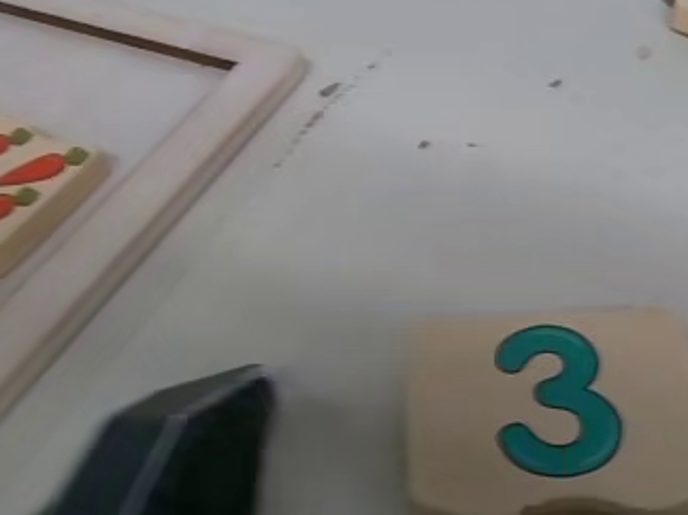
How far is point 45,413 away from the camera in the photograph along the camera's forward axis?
0.108 meters

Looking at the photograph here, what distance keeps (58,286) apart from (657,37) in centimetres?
11.0

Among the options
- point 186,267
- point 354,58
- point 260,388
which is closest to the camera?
point 260,388

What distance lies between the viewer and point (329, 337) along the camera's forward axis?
11.2 cm

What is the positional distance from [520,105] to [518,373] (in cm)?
5.7

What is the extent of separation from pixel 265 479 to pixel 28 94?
8.8cm

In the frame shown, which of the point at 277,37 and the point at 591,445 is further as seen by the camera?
the point at 277,37

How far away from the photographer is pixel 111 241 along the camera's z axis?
12.5 cm

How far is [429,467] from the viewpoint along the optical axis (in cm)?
9.4

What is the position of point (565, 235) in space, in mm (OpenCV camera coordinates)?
(32, -3, 119)

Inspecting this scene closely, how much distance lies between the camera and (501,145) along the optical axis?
134mm

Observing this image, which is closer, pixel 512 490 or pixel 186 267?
pixel 512 490

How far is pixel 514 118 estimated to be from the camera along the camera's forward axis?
0.454ft

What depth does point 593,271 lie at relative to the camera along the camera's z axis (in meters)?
0.114

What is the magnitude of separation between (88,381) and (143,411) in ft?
0.089

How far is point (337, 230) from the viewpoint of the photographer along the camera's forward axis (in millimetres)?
125

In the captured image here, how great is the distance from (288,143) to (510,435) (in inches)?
2.56

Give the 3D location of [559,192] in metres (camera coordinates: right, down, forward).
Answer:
(0.033, -0.010, 0.125)

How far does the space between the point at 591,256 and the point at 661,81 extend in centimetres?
4.4

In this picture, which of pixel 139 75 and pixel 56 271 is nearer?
pixel 56 271

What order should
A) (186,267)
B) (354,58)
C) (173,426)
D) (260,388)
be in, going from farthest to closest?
(354,58), (186,267), (260,388), (173,426)

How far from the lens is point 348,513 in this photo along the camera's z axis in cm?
9.4

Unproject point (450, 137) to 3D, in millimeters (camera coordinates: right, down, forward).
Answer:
(17, -19, 137)
